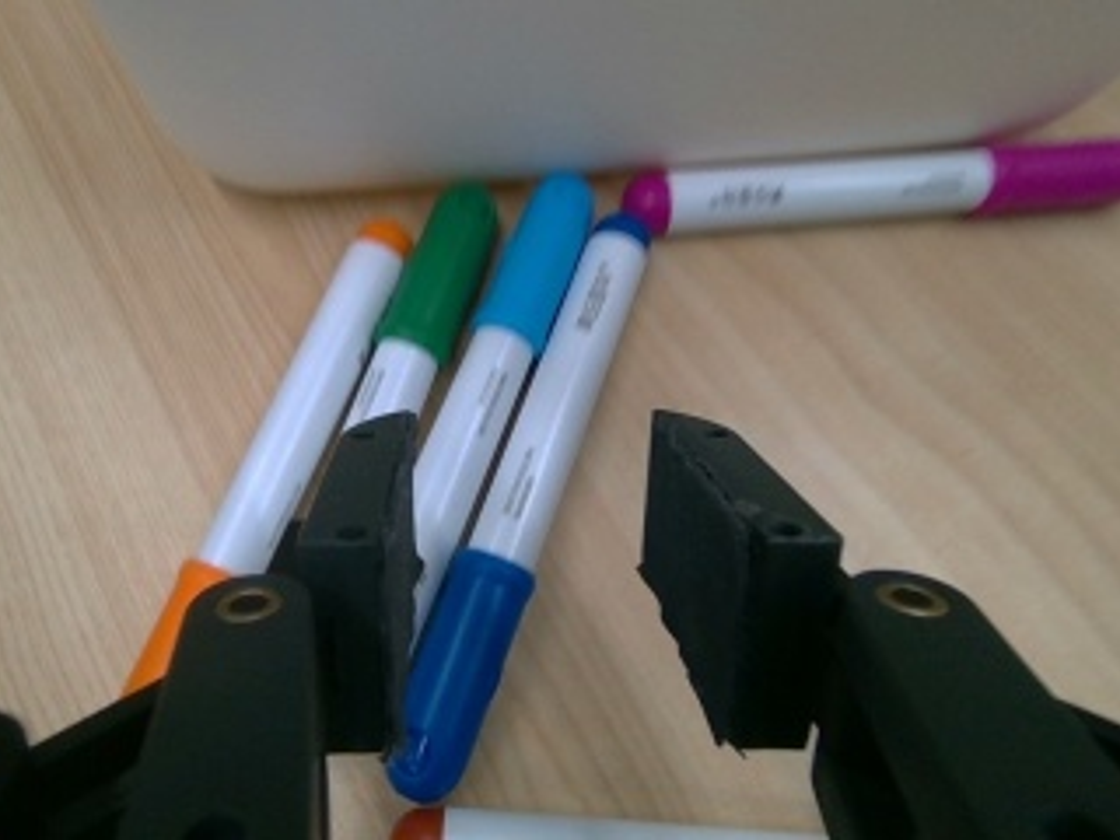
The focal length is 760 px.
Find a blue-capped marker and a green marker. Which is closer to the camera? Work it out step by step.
Blue-capped marker: pixel (491, 572), depth ~ 15.0 cm
Green marker: pixel (446, 267), depth ~ 17.4 cm
Compare the depths: 15.0 < 17.4
Answer: blue-capped marker
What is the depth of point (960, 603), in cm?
6.8
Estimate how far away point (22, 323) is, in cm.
18.3
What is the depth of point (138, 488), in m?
0.170
